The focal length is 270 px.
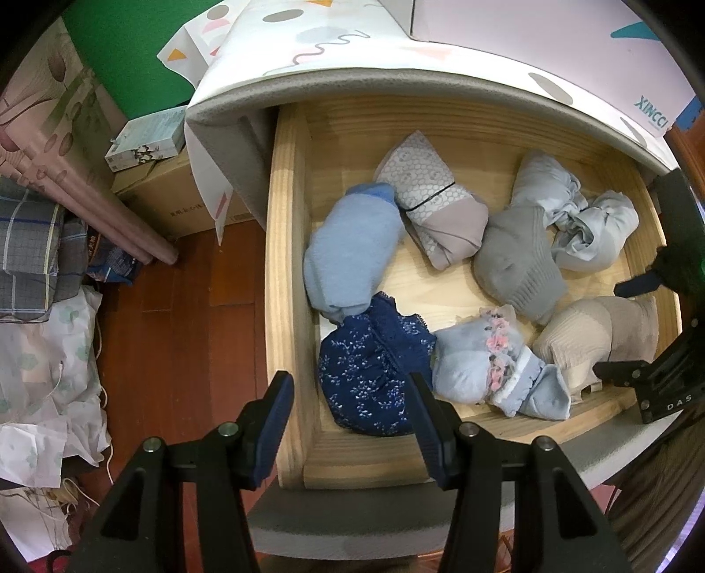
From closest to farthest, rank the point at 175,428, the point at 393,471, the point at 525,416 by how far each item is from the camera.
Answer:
the point at 393,471
the point at 525,416
the point at 175,428

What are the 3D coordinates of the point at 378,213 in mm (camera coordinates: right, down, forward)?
(19, -58, 169)

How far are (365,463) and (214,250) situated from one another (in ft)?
1.900

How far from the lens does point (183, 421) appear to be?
494mm

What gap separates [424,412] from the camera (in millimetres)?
85

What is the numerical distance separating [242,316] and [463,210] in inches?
18.84

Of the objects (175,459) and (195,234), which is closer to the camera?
(175,459)

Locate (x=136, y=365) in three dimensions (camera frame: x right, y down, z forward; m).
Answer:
(-0.543, 0.161, 0.521)

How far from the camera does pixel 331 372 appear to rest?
16.1cm

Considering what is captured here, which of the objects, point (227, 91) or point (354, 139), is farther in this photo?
point (354, 139)

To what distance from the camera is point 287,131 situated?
0.524 feet

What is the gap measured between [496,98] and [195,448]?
0.640 feet

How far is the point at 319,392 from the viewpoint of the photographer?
0.620ft

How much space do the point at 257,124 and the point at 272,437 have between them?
0.181m

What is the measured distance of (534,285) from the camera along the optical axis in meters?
0.170

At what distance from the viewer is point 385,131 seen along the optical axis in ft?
0.742

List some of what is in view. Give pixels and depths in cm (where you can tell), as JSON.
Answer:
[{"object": "red-brown wood floor", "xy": [176, 330], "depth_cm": 53.2}, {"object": "open wooden drawer", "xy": [287, 265], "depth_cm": 14.0}, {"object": "navy floral roll", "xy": [365, 375], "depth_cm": 16.4}, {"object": "beige roll", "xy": [595, 335]}, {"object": "patterned cover", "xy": [352, 53]}, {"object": "cardboard box", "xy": [167, 198], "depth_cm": 40.9}]

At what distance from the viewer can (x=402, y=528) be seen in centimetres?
7.8
